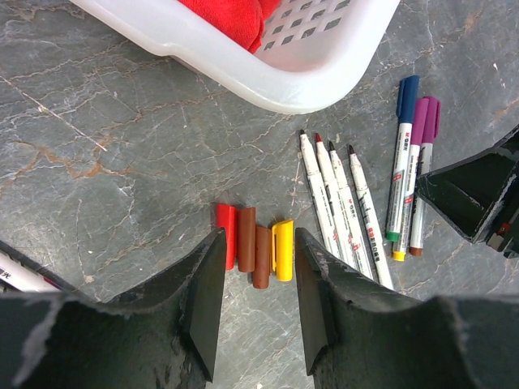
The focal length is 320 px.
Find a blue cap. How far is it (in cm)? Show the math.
Location: (408, 92)
Edge pixels: (404, 122), (410, 76)
Size in the image = √((410 − 404)² + (122 − 76)²) = 46 px
True size ≈ 3.9 cm
Distance from the camera = focal length × true size / size in the image = 320 × 3.9 / 46 = 27.1 cm
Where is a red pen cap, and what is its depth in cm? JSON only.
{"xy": [225, 212], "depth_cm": 19.8}
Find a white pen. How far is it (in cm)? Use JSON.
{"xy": [371, 226], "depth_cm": 25.7}
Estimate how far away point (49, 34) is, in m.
0.161
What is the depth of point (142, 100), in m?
0.182
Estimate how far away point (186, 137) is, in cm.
19.4
